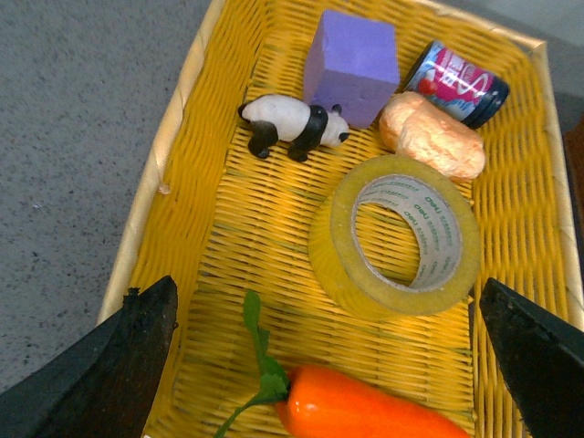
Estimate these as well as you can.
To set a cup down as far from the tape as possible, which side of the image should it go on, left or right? left
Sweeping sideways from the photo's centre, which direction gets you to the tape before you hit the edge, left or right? right
